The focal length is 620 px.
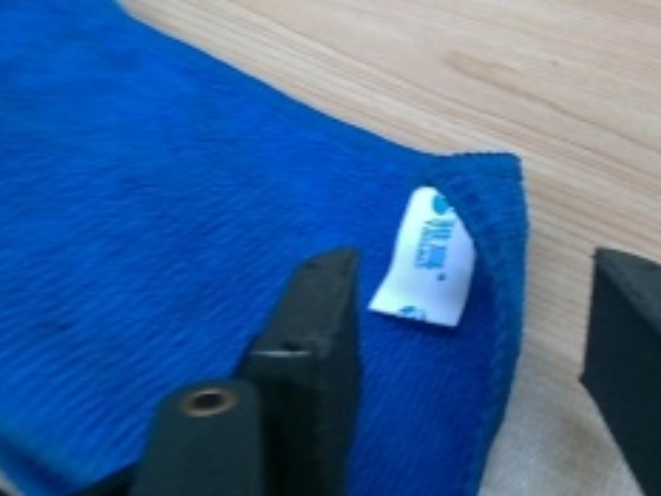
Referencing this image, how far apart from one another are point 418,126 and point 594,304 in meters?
0.082

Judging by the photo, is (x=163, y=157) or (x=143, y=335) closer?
(x=143, y=335)

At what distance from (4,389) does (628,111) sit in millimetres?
151

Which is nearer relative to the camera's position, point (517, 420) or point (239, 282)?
point (517, 420)

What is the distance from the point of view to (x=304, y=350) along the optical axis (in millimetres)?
71

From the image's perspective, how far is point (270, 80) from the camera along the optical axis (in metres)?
0.177

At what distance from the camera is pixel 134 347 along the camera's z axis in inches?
4.90

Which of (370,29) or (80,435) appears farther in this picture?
(370,29)

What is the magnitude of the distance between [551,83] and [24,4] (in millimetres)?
159

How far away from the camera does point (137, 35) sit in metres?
0.192

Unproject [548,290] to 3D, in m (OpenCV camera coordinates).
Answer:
(0.048, 0.009, 0.130)

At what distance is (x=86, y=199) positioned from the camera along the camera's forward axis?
0.515ft

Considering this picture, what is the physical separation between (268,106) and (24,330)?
0.081 m

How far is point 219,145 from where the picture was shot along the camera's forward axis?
16.5cm

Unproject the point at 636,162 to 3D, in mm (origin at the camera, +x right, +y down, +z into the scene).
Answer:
(75, -21, 143)

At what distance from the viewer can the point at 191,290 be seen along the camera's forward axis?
0.134 m

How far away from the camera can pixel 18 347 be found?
0.127 meters
